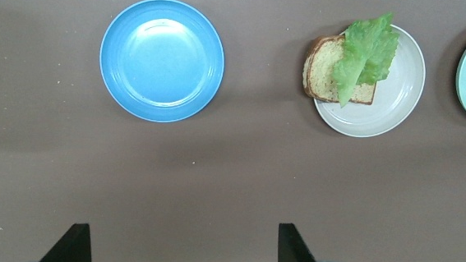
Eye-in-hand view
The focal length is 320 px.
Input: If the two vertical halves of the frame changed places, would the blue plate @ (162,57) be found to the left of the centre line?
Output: no
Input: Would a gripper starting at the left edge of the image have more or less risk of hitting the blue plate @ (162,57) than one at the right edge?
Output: more
